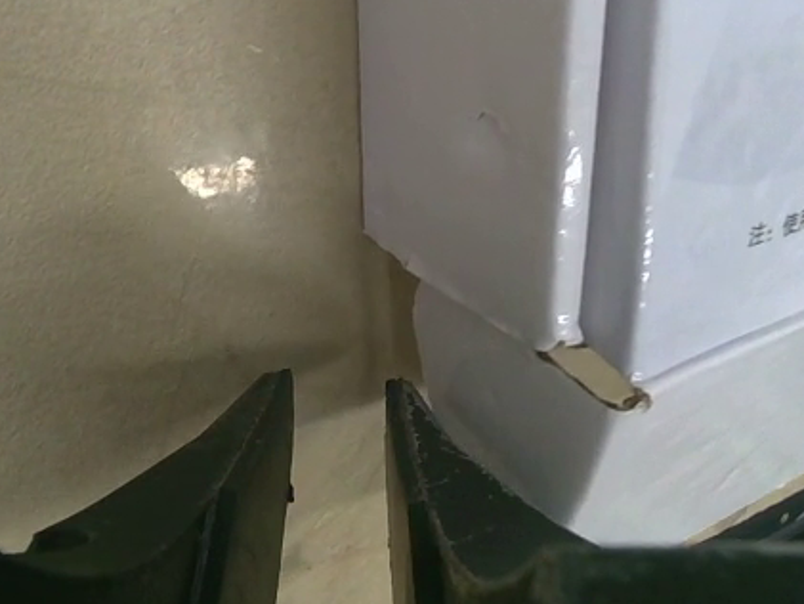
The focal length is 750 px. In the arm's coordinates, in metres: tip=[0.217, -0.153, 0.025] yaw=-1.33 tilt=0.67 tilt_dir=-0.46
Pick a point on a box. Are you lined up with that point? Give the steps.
Box: at (772, 130)
Going straight down, the gripper lands at: (304, 354)
Error right in the image: about 0.043 m
Error up in the image: about 0.057 m
Image right, in the arm's axes = (cos(yaw), sin(yaw)) = (cos(-1.33), sin(-1.33)) = (0.238, -0.971)
Image up, in the arm's axes = (-sin(yaw), cos(yaw)) = (0.971, 0.238)
Move = error right * image right + error up * image up = 0.043 * (0.238, -0.971) + 0.057 * (0.971, 0.238) = (0.066, -0.028) m
New position = tip + move = (0.217, -0.153) + (0.066, -0.028) = (0.283, -0.181) m
Distance to move = sqrt(0.066^2 + (-0.028)^2) = 0.072 m
Lined up (within 0.02 m)? 0.072 >= 0.02, so no
